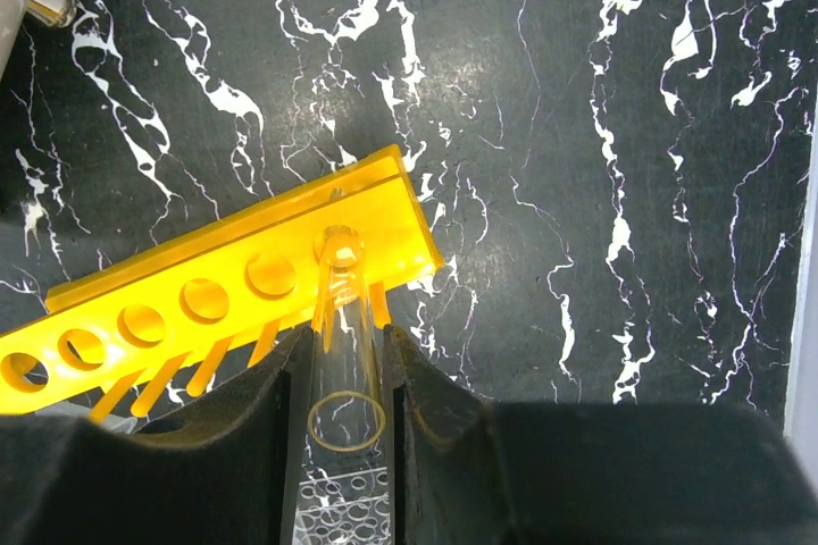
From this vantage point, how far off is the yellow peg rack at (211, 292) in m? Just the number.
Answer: 0.216
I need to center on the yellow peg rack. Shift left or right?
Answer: left
